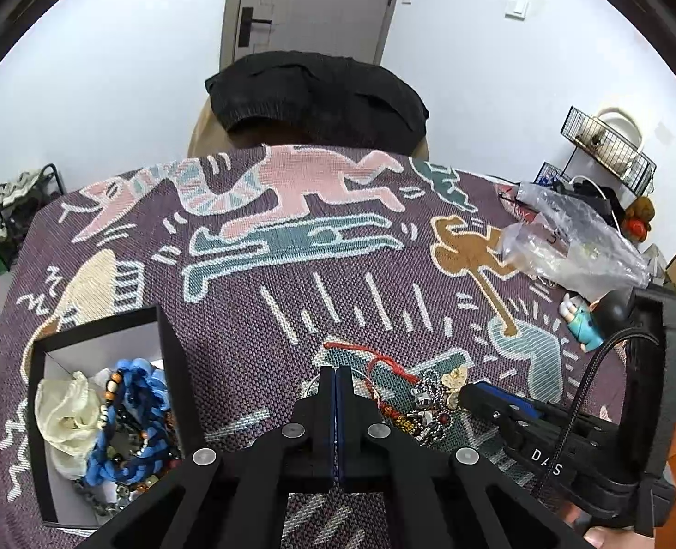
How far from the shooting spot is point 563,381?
0.699ft

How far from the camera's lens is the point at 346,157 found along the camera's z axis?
374 mm

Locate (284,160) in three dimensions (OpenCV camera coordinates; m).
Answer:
(-0.068, -0.148, 0.344)

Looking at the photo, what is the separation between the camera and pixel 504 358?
0.739 feet

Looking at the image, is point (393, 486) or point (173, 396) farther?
point (173, 396)

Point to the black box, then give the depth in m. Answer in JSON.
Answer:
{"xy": [99, 330], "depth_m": 0.123}

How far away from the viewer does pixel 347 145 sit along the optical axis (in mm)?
530

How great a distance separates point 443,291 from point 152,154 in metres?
1.640

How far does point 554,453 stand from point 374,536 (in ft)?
0.372

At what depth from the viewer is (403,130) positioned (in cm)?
52.9

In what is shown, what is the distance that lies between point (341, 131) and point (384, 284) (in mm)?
402

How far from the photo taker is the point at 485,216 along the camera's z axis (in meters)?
0.407

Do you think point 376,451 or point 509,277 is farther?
point 509,277

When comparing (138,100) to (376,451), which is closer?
(376,451)

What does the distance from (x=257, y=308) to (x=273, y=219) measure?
0.391ft

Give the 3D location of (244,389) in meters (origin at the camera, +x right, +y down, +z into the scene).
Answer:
(-0.063, 0.075, 0.170)

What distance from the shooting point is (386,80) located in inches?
20.62

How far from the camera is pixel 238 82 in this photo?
43.5cm

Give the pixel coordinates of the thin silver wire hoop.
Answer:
(358, 373)
